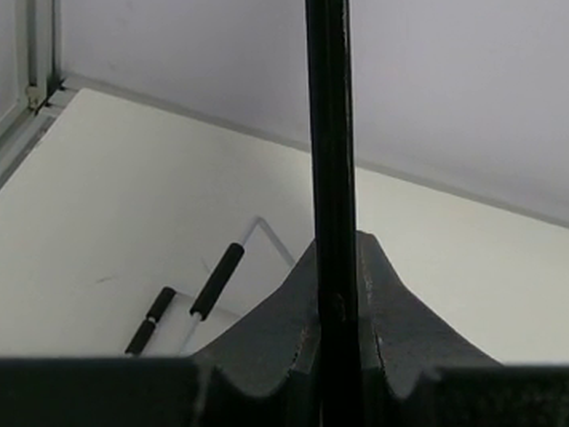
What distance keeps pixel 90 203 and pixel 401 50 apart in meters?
0.303

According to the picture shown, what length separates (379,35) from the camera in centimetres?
55.9

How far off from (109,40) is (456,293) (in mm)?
407

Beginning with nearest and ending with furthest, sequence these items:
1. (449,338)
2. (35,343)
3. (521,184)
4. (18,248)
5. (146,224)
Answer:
(449,338)
(35,343)
(18,248)
(146,224)
(521,184)

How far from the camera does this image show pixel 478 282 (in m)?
0.558

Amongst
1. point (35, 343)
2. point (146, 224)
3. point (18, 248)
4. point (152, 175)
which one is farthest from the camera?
point (152, 175)

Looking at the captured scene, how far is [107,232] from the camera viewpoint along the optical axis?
508mm

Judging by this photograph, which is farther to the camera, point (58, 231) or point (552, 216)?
point (552, 216)

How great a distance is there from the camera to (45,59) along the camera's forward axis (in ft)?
2.080

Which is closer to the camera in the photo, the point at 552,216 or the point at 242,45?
the point at 242,45

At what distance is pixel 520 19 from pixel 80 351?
0.437 m

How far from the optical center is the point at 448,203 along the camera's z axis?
2.056 feet

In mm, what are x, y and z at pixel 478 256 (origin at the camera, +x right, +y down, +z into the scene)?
(183, 41, 580)

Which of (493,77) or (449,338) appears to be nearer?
(449,338)

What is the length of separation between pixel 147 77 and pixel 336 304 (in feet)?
1.915

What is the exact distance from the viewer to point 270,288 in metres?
0.502

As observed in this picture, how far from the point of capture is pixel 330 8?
0.084 metres

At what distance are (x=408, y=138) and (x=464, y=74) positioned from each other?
0.295ft

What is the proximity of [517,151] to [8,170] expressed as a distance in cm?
47.6

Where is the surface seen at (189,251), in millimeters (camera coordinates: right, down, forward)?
(-74, 30, 511)

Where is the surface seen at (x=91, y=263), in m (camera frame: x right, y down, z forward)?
(-0.142, 0.036, 0.486)

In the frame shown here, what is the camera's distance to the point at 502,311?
539mm

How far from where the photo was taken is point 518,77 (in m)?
0.561
